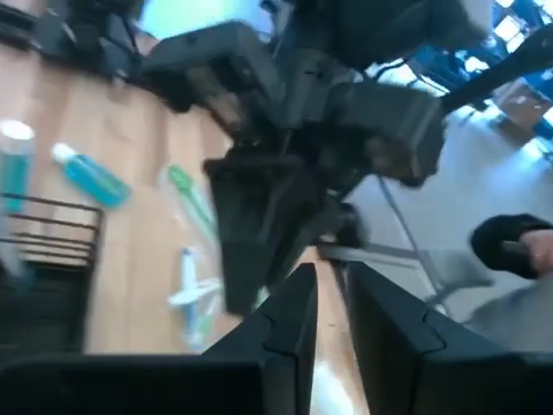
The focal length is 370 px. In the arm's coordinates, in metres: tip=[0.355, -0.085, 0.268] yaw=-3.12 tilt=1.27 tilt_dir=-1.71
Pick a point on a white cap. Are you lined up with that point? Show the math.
White cap: pixel (63, 153)
Where the gripper would land if lowered vertically: below the image
Gap right in the image ≈ -0.183 m
Gap up in the image ≈ 0.282 m
Image right, in the arm's axes = (cos(yaw), sin(yaw)) = (cos(-3.12), sin(-3.12)) = (-1.000, -0.022)
Image up, in the arm's axes = (-sin(yaw), cos(yaw)) = (0.022, -1.000)
Move = gap right · image right + gap up · image up = -0.183 · (-1.000, -0.022) + 0.282 · (0.022, -1.000) = (0.189, -0.278) m
Target = tip + move = (0.355, -0.085) + (0.189, -0.278) = (0.544, -0.363) m
Distance to move = √(0.189² + (-0.278)²) = 0.336 m
Lined up (within 0.02 m)? 0.336 ≥ 0.02, so no
